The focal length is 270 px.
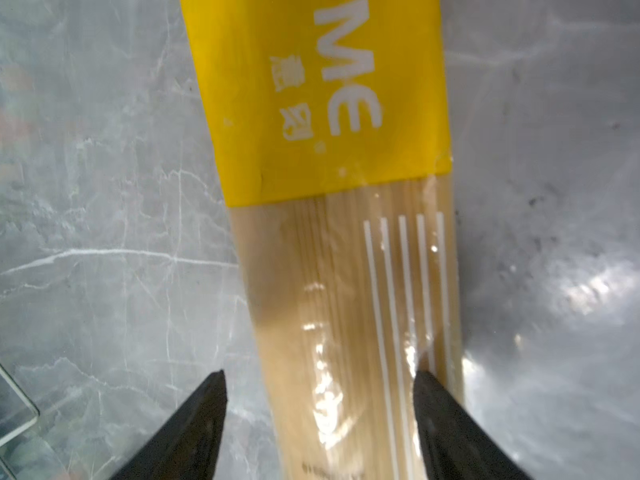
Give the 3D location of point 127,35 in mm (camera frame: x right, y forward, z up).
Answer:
(-97, 131, 97)

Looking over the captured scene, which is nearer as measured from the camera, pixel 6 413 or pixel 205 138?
pixel 205 138

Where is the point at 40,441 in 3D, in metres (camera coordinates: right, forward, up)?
(-0.365, 0.355, -0.245)

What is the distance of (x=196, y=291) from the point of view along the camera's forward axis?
157 millimetres

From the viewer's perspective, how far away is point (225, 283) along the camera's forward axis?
5.74 inches

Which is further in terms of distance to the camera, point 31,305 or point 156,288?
point 31,305

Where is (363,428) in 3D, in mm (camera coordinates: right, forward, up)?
(16, 103, -66)

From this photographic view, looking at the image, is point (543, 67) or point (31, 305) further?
point (31, 305)

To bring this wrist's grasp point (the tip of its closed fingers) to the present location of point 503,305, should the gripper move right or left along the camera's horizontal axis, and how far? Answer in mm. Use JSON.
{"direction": "right", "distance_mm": 65}

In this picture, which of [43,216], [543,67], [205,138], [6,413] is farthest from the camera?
[6,413]

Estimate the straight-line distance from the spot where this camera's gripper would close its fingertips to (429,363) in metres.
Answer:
0.039

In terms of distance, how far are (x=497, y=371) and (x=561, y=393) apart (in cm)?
1.9

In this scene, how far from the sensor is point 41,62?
16.4cm

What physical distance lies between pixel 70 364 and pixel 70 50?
0.838 feet

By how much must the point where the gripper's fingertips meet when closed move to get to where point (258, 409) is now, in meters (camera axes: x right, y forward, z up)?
(-0.034, 0.065, -0.046)

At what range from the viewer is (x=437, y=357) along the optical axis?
92 millimetres

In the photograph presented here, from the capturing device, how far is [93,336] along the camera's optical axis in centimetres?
22.4

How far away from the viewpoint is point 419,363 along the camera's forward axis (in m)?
0.092

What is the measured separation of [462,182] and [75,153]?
0.747ft

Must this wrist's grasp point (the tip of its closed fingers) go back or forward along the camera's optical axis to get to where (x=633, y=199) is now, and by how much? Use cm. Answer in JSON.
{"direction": "back", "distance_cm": 2.2}

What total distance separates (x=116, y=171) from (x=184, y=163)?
5.9cm

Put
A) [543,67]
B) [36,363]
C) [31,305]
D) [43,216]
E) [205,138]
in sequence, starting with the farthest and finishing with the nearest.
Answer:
[36,363], [31,305], [43,216], [205,138], [543,67]

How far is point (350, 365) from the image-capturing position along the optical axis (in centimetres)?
9.8

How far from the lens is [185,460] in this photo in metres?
0.071

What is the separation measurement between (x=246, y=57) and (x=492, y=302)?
0.112 metres

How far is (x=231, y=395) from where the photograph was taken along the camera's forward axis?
16.8 centimetres
